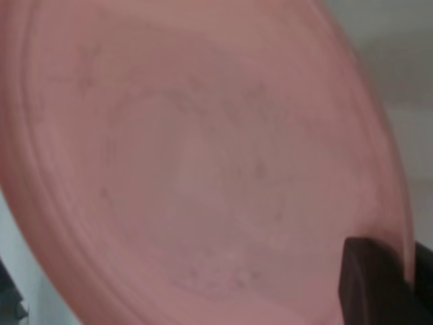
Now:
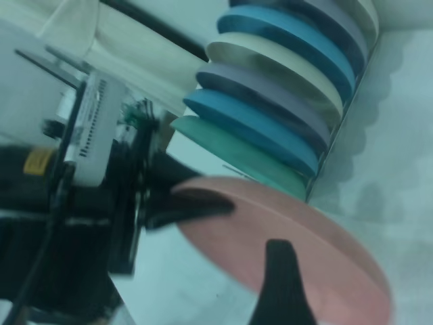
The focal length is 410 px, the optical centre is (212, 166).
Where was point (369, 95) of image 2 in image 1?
out of view
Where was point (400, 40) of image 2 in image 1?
out of view
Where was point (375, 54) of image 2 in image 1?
out of view
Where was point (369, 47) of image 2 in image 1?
out of view
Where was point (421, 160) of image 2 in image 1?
out of view
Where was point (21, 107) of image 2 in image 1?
out of view
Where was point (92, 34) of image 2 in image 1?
out of view
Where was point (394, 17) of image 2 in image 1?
out of view
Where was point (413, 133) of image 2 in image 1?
out of view
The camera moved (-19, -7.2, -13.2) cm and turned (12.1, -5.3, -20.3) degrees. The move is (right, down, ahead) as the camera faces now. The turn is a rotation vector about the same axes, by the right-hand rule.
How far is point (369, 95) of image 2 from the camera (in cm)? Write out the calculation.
In image 1: out of view, so can't triangulate
Depth: about 53.2 cm
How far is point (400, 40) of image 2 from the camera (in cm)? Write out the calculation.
In image 1: out of view, so can't triangulate
Depth: about 51.9 cm
